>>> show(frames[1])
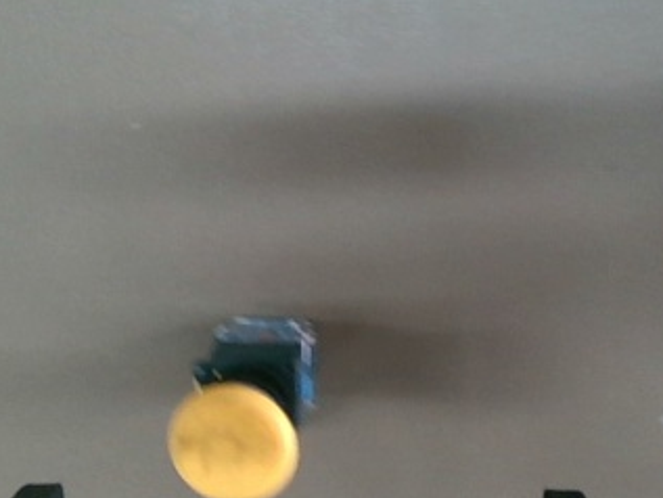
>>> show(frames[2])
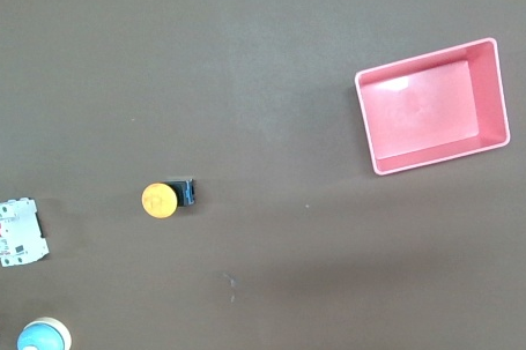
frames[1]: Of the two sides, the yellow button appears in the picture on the left.
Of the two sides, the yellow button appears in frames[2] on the left.
